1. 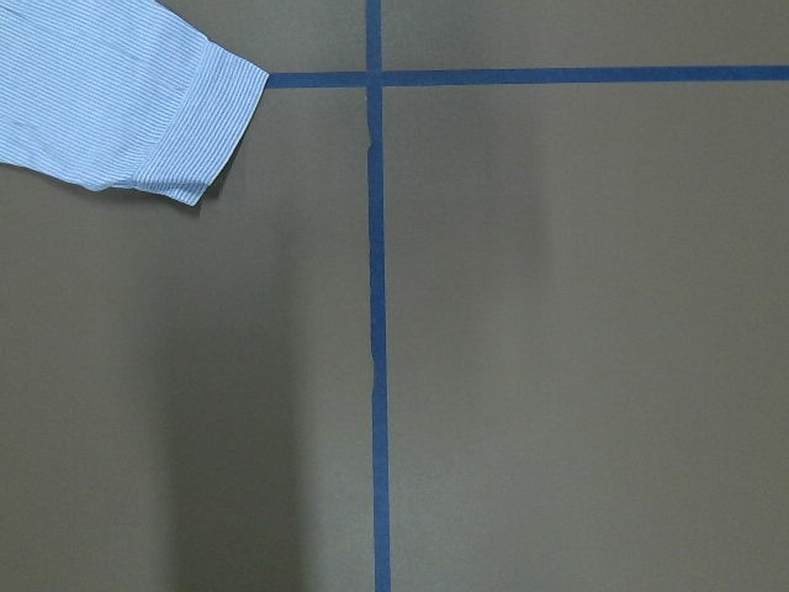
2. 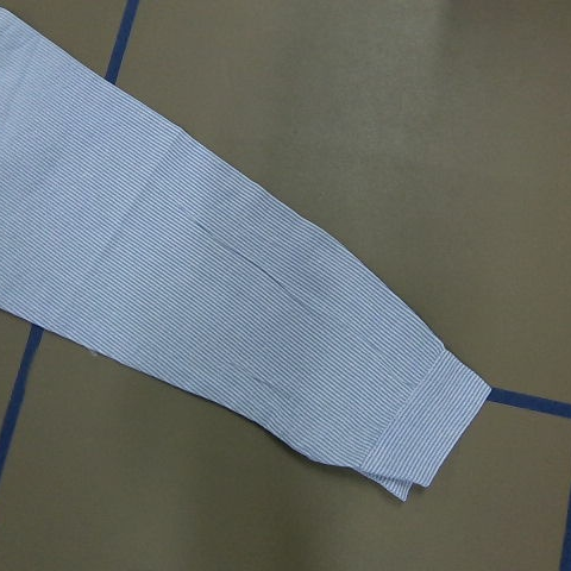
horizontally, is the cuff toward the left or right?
right

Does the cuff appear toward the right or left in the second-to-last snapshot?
left

